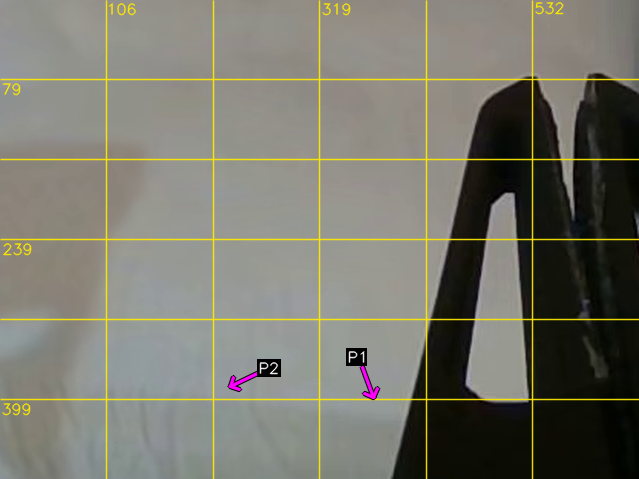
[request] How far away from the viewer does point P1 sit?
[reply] Approx. 0.426 m.
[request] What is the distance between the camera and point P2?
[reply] Approx. 0.443 m.
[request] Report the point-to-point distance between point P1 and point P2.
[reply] Approx. 0.062 m.
